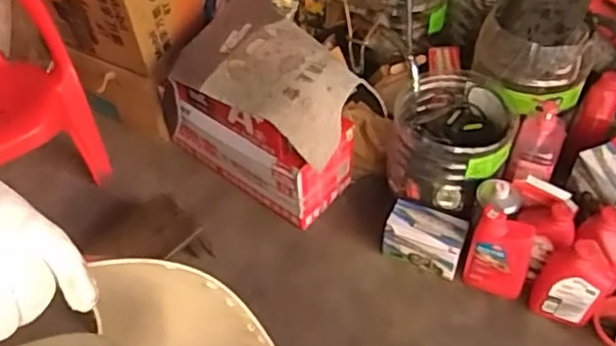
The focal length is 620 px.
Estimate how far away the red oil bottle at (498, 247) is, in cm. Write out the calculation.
Edge pixels: (512, 219), (487, 293)
Physical size: about 15.6 cm
Size in the image = sqrt((512 - 487)^2 + (293 - 219)^2) = 78 px
Distance = focal length * physical size / size in the image = 620 * 15.6 / 78 = 124.0 cm
